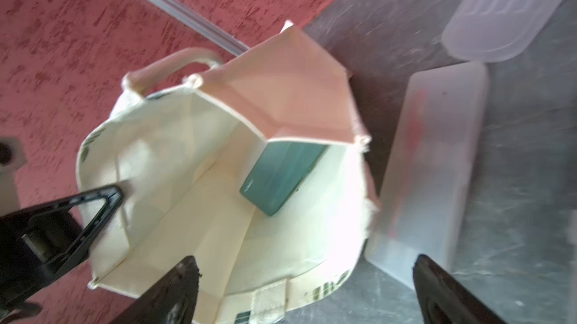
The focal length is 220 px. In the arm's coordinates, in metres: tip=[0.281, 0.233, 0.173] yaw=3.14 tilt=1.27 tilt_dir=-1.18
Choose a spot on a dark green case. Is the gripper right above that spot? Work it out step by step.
Dark green case: pixel (280, 183)
Going straight down, the gripper lands at: (460, 292)
Error right in the image ≈ -0.182 m
Error up in the image ≈ 0.143 m
Image right, in the arm's axes = (cos(yaw), sin(yaw)) = (cos(3.14), sin(3.14)) = (-1.000, 0.002)
Image up, in the arm's axes = (-sin(yaw), cos(yaw)) = (-0.002, -1.000)
Move = error right * image right + error up * image up = -0.182 * (-1.000, 0.002) + 0.143 * (-0.002, -1.000) = (0.182, -0.143) m
Target = tip + move = (0.281, 0.233) + (0.182, -0.143) = (0.463, 0.090) m
Distance to move = sqrt(0.182^2 + (-0.143)^2) = 0.231 m
Lined up (within 0.02 m)? 0.231 >= 0.02, so no
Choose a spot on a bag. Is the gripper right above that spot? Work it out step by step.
Bag: pixel (178, 144)
Going straight down, the gripper lands at: (460, 292)
Error right in the image ≈ -0.174 m
Error up in the image ≈ 0.139 m
Image right, in the arm's axes = (cos(yaw), sin(yaw)) = (cos(3.14), sin(3.14)) = (-1.000, 0.002)
Image up, in the arm's axes = (-sin(yaw), cos(yaw)) = (-0.002, -1.000)
Move = error right * image right + error up * image up = -0.174 * (-1.000, 0.002) + 0.139 * (-0.002, -1.000) = (0.174, -0.139) m
Target = tip + move = (0.281, 0.233) + (0.174, -0.139) = (0.455, 0.094) m
Distance to move = sqrt(0.174^2 + (-0.139)^2) = 0.223 m
Lined up (within 0.02 m)? 0.223 >= 0.02, so no
